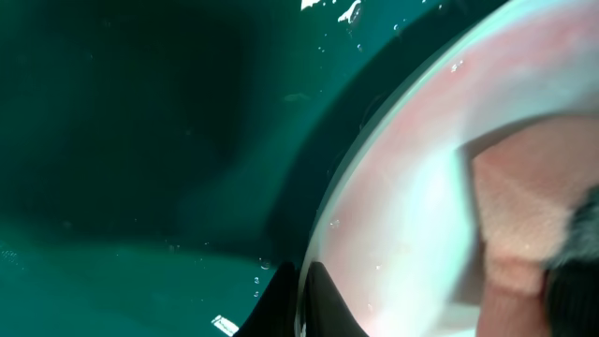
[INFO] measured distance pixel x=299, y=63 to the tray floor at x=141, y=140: 5 centimeters.
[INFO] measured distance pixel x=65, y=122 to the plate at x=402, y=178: 9 centimeters.
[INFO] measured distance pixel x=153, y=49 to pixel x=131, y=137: 2 centimeters.
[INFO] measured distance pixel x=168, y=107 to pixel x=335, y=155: 5 centimeters.
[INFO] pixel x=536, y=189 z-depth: 10 centimeters.
